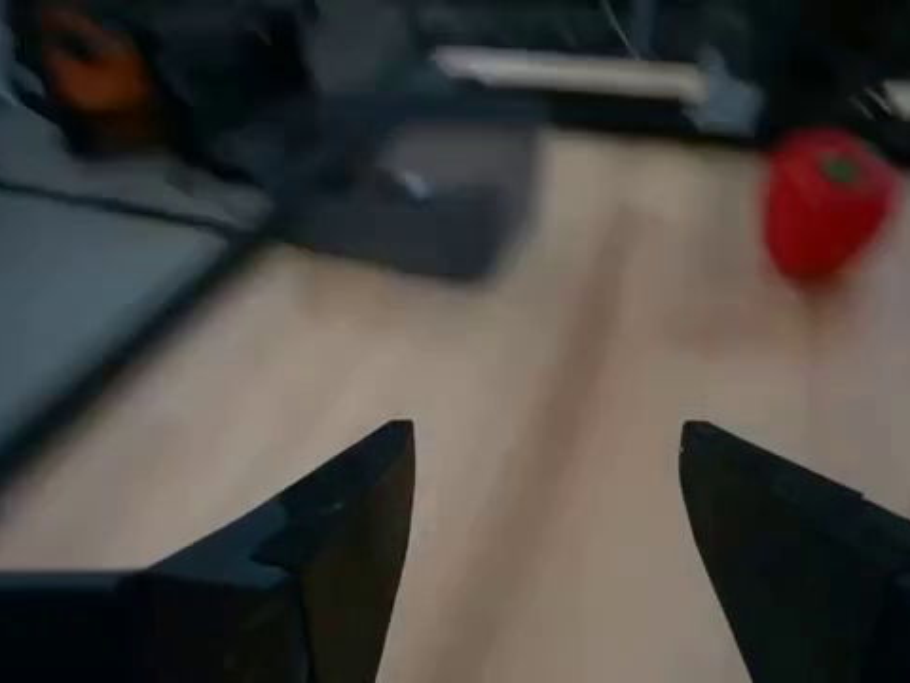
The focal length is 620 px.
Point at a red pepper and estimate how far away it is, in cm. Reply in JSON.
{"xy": [831, 186], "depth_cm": 36.6}
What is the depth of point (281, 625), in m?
0.055
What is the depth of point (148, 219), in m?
2.118
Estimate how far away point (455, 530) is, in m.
0.295
